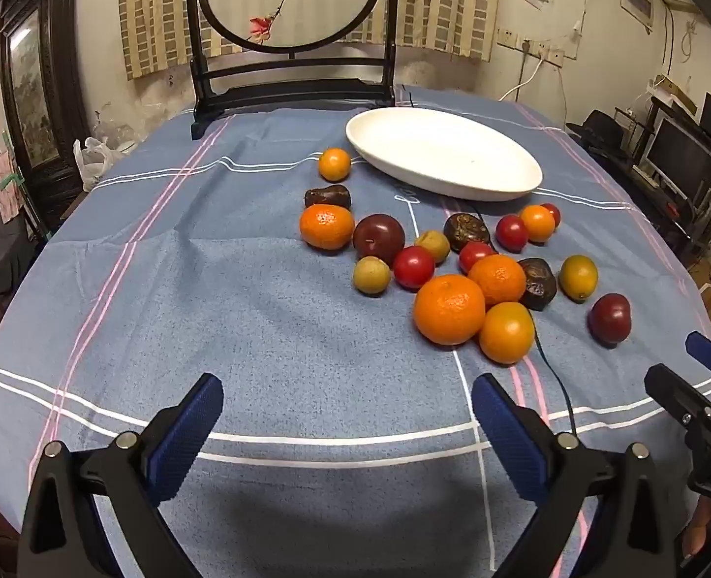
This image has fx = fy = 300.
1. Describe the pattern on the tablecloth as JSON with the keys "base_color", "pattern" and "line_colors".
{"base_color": "blue", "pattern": "widely spaced crossing lines", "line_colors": ["white", "pink"]}
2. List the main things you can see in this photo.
There is a white oval plate, an assortment of small orange, red, yellow-green and dark brown fruits, a blue tablecloth, a black-framed stand, a checked curtain, a monitor and black gripper parts with blue pads.
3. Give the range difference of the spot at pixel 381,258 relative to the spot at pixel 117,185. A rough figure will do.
-93 millimetres
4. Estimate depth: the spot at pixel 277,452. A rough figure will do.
140 millimetres
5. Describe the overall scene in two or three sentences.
A table in an indoor room is covered with a blue cloth, and a loose group of round, colourful fruit-like items lies on it near an empty white plate. A black stand with a round frame sits at the far end, with a curtain behind it and a desk with a monitor off to the right. Dark gripper arms with blue pads reach in from the bottom of the view.
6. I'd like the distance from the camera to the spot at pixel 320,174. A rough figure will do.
317 millimetres
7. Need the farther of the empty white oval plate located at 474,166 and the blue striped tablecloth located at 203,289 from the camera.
The empty white oval plate
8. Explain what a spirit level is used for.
A spirit level is used to check whether a surface is perfectly horizontal or vertical by watching a bubble in a liquid-filled tube.
